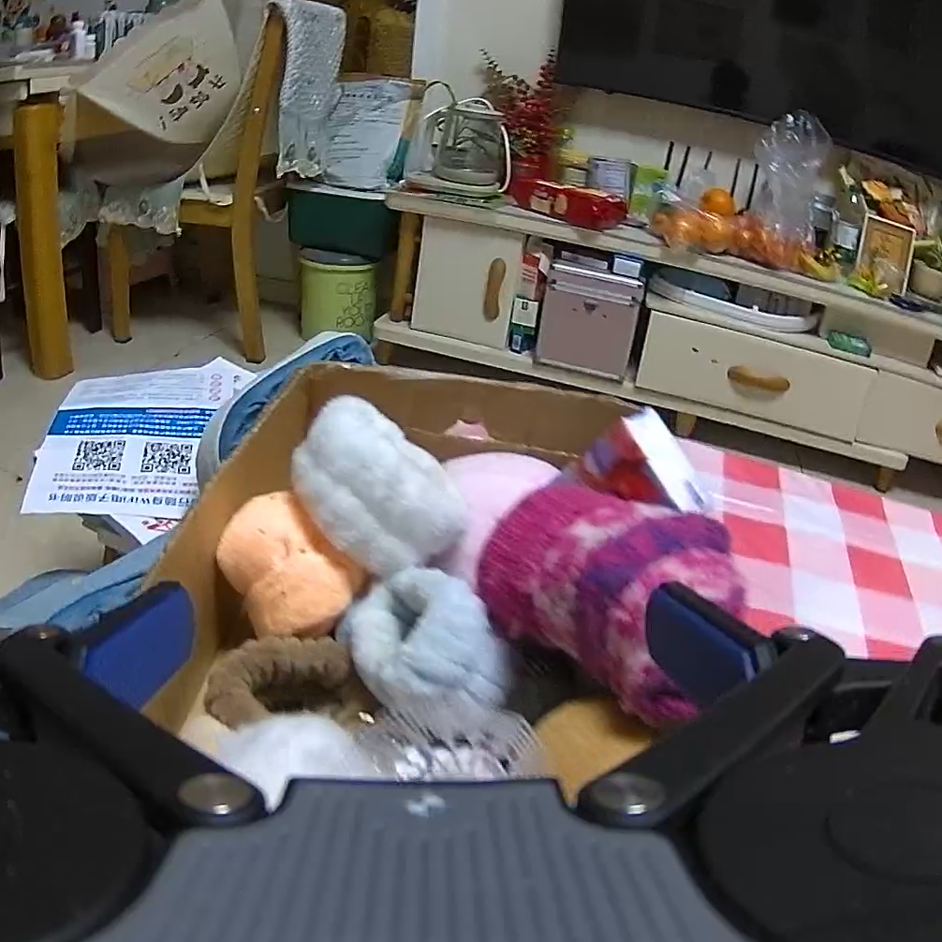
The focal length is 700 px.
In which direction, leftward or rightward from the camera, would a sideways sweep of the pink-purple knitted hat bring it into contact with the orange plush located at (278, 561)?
Leftward

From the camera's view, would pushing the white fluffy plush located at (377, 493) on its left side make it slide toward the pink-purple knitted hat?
Yes

